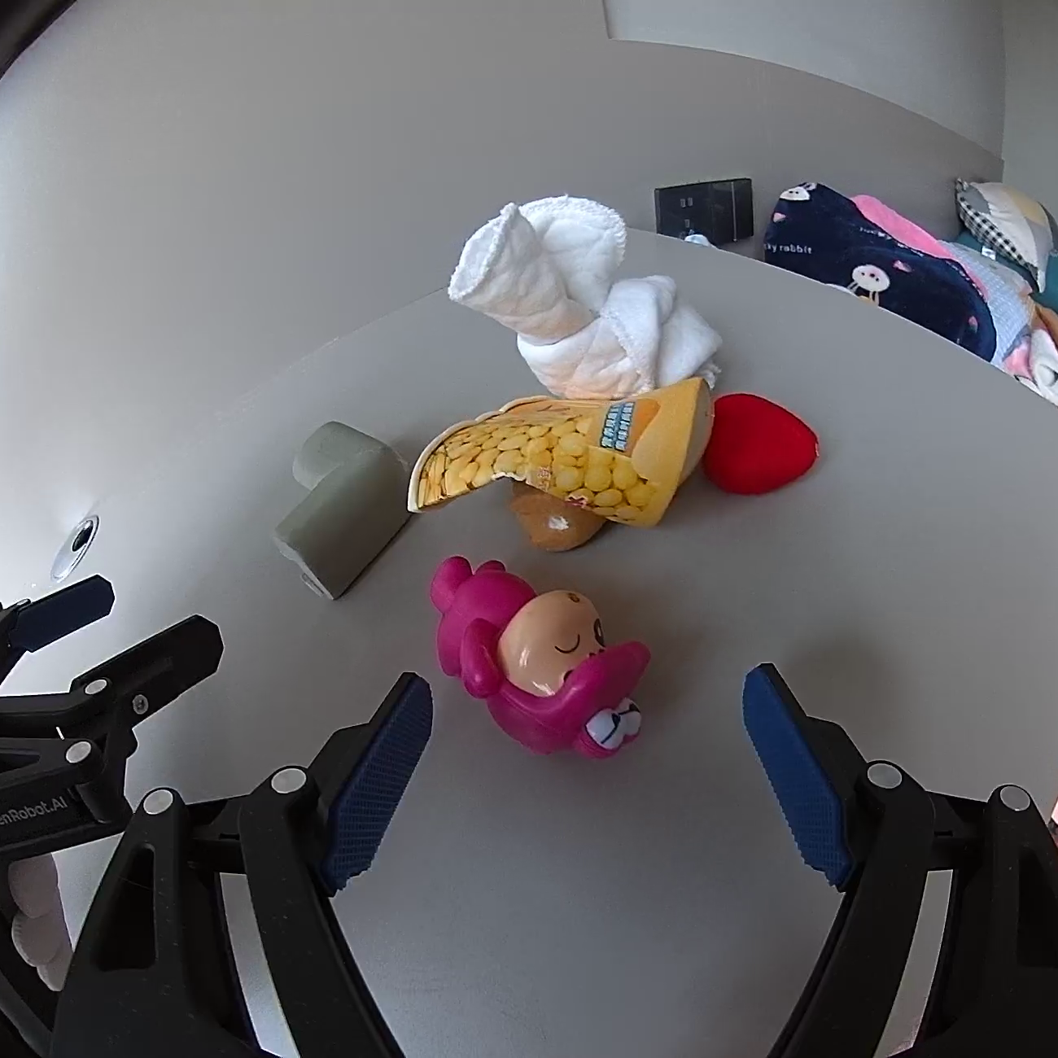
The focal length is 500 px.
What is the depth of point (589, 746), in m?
0.109
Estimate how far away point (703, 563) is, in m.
0.167
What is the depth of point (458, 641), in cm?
12.6
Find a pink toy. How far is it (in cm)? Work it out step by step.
Position in the image: (525, 652)
Edge pixels: (489, 709), (582, 596)
Size in pixels = √((582 - 489)² + (709 - 596)²) = 146 px
Real size ≈ 3.6 cm
Distance from the camera = focal length × real size / size in pixels = 500 × 3.6 / 146 = 12.3 cm
